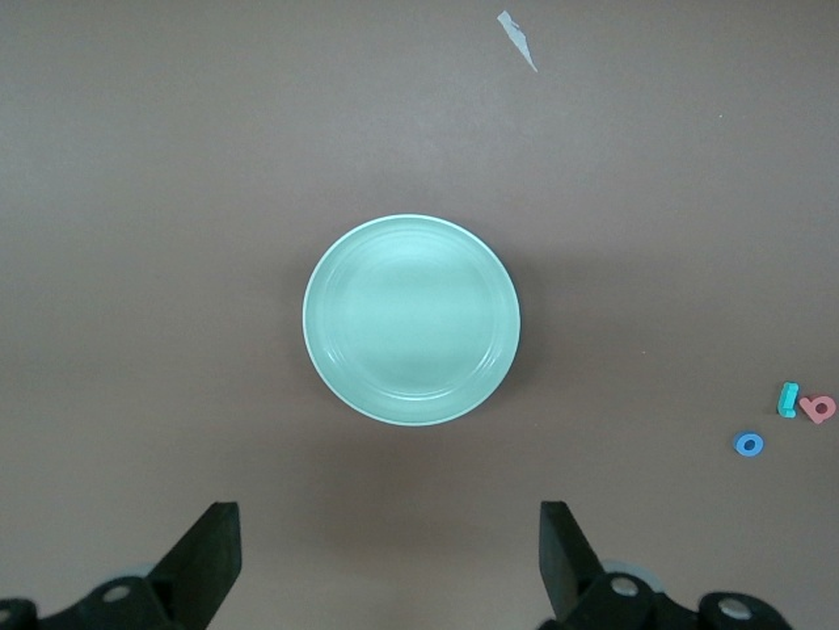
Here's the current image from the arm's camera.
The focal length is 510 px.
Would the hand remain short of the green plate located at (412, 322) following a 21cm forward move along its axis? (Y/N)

Y

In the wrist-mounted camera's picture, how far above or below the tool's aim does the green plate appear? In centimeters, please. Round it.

3cm up in the wrist view.

